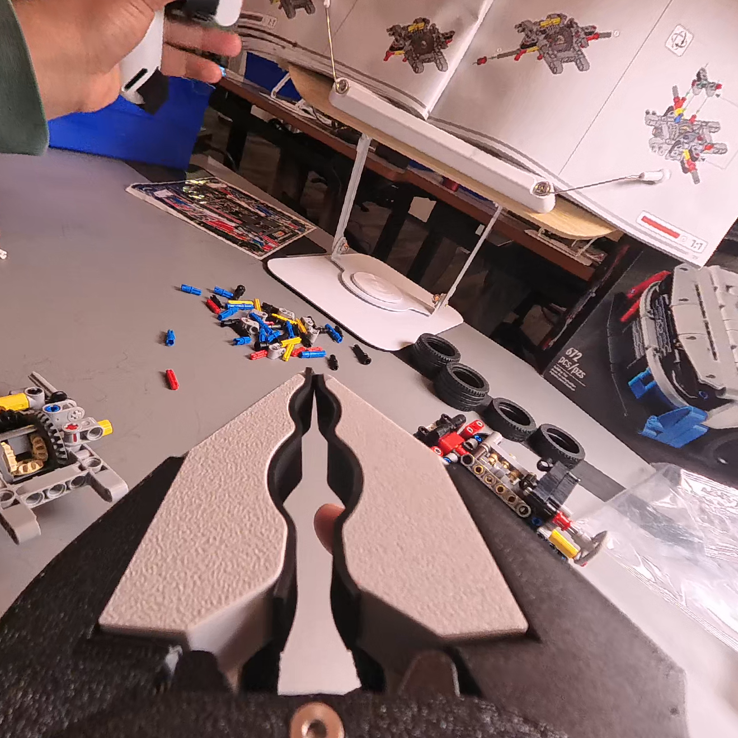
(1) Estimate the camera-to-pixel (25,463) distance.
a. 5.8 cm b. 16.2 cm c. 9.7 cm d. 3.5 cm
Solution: b. 16.2 cm
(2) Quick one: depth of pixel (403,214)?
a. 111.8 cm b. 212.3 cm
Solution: b. 212.3 cm
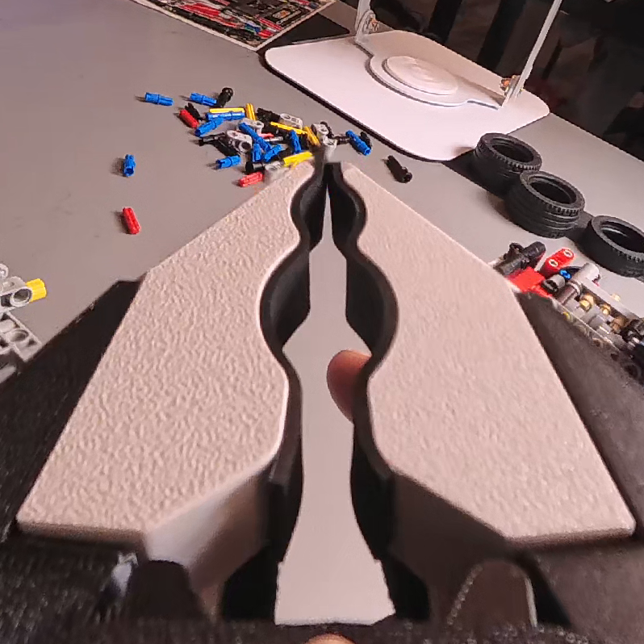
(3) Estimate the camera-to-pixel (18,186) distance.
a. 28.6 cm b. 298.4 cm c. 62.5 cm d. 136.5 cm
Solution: a. 28.6 cm
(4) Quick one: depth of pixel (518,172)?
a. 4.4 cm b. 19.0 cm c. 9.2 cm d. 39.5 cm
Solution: d. 39.5 cm
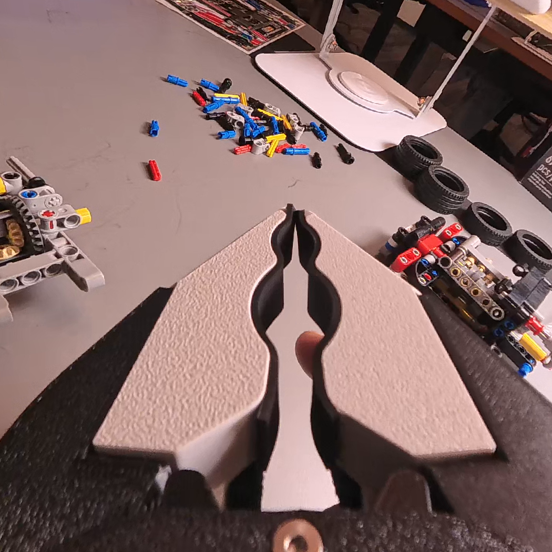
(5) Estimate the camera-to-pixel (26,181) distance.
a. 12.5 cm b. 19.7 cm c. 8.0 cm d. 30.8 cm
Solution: b. 19.7 cm
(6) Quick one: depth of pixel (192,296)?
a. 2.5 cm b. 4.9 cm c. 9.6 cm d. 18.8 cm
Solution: c. 9.6 cm
